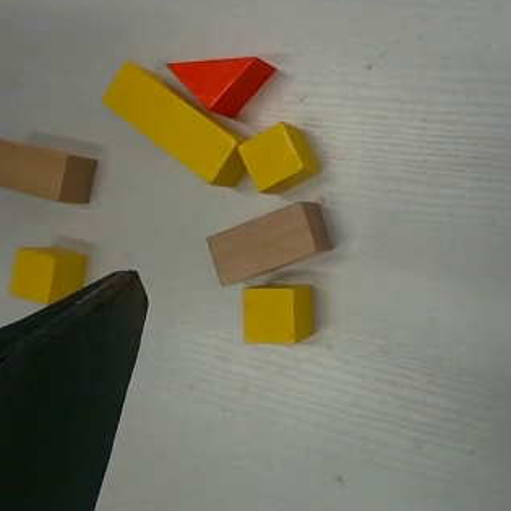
Depth reading at the yellow cube at pixel (276, 312)? In millimeters, please. Return JSON. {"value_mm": 284}
Which has the bigger maximum extent, the long yellow block at pixel (138, 94) or the wooden block at pixel (287, 236)? Return JSON. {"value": "long yellow block"}
For a two-finger grasp, how wide is the yellow cube at pixel (276, 312)? In millimeters, please. Return JSON. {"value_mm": 31}
Give me the depth of the long yellow block at pixel (138, 94). In millimeters, please. Return JSON. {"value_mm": 309}
How wide is the wooden block at pixel (287, 236), for grasping purposes? In millimeters, please. Return JSON. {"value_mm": 25}
